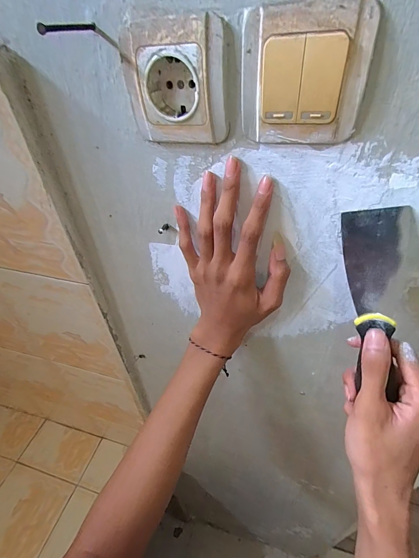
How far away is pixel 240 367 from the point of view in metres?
0.452

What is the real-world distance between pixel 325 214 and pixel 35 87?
28.1cm

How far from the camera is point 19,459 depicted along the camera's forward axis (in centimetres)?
86.3

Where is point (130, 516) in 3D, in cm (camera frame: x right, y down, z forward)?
(-8.1, 24.4, 30.8)

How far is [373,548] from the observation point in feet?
0.793

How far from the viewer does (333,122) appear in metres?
0.207

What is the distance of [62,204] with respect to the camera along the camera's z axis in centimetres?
33.2

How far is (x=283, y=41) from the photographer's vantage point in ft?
0.601

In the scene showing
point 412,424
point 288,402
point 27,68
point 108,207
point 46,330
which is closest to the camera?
point 412,424

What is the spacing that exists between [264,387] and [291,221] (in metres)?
0.303

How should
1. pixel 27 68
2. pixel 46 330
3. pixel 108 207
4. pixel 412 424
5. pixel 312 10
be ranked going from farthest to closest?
pixel 46 330 > pixel 108 207 > pixel 27 68 > pixel 412 424 > pixel 312 10

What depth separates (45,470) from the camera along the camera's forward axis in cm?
84.5

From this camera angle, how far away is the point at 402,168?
221 mm

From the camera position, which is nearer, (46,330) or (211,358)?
(211,358)

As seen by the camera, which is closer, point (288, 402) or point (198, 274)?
point (198, 274)

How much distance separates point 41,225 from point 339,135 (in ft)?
1.054

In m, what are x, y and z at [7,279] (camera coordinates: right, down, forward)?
(-0.314, 0.000, 0.463)

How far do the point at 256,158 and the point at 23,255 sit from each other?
33.5cm

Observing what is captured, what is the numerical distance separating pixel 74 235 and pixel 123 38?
0.212 meters

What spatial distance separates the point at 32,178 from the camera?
0.299m

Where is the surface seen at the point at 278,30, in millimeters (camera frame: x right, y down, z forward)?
(42, -152, 184)

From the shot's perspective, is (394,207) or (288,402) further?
(288,402)

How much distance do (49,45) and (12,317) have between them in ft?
1.464
